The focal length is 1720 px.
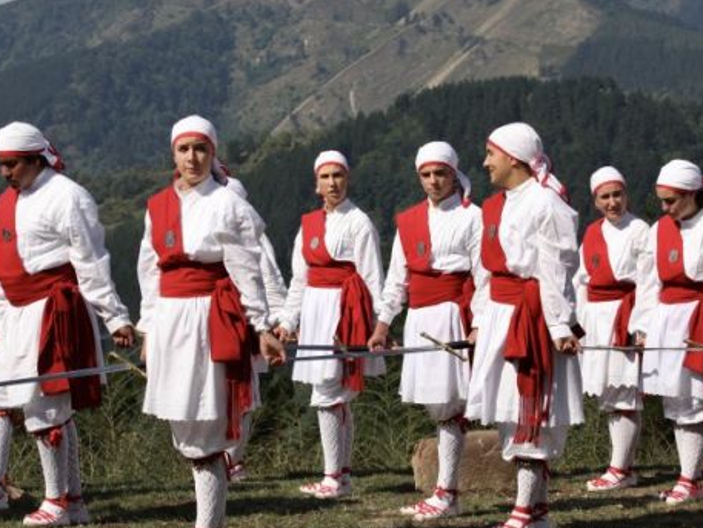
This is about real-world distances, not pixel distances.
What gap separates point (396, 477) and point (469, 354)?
98.7 inches

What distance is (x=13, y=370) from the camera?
359 inches

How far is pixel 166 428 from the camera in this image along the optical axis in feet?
41.1

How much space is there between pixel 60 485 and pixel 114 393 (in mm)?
3487

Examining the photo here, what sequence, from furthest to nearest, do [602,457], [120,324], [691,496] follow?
[602,457] → [691,496] → [120,324]

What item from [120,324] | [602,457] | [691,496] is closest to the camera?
[120,324]

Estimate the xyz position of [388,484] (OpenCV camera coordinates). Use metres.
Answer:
(0.25, 1.47, 11.54)

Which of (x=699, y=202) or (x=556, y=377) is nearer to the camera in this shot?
(x=556, y=377)

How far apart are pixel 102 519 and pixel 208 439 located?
6.45 feet

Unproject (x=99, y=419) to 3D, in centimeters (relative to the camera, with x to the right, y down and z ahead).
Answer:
(-188, 115, 1280)

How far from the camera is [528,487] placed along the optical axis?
8509mm

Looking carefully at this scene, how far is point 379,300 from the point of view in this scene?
436 inches

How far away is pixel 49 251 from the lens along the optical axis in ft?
29.3

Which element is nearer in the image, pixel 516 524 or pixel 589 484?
pixel 516 524

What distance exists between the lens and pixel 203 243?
7.78 m

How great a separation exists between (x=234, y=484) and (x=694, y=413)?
321cm

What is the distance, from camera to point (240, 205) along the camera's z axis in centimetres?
782

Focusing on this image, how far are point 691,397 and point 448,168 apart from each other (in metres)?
2.01

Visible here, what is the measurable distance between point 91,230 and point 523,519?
2609 mm

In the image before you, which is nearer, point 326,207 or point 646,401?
point 326,207

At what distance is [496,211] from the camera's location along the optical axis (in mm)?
8491

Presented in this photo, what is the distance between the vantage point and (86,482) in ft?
38.3

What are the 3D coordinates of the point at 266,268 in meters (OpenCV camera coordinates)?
(-0.50, 0.03, 10.20)
